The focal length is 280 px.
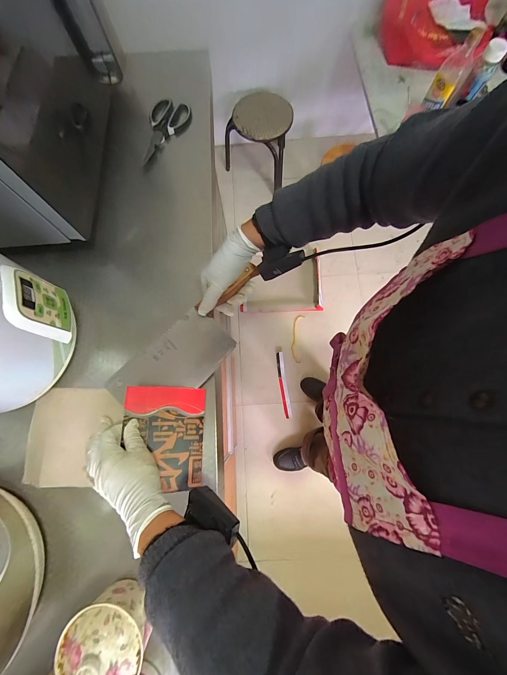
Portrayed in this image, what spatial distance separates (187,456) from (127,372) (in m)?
0.160

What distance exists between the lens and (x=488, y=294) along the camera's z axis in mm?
172

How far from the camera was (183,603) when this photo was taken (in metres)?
0.218

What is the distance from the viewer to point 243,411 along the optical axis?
120.3cm

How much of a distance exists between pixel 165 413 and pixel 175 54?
76.1cm

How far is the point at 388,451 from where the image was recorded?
0.554 feet

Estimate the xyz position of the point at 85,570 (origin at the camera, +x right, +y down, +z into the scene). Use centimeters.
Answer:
(-24.7, 34.3, 40.5)

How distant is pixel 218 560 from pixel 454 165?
38.5 centimetres

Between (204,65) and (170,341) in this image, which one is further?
(204,65)

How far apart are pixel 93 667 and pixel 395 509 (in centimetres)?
37.8

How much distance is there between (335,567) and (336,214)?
123.9cm

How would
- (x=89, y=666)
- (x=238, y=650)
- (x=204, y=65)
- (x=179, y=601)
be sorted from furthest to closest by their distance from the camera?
(x=204, y=65), (x=89, y=666), (x=179, y=601), (x=238, y=650)

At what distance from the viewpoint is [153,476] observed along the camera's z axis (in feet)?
1.097

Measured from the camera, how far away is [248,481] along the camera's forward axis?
44.70 inches

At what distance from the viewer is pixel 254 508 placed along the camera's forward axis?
1.103 m

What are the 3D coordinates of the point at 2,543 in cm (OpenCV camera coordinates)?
(-29.4, 24.2, 32.2)

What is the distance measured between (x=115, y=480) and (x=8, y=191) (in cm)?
40.1

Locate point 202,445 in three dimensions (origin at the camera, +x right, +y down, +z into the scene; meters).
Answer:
(-0.079, 0.169, 0.432)

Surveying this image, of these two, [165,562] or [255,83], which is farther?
[255,83]

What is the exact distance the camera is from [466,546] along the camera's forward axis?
0.459ft

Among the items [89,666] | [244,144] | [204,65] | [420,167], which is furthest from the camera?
[244,144]

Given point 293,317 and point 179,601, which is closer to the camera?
point 179,601

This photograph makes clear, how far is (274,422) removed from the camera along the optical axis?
1.196m
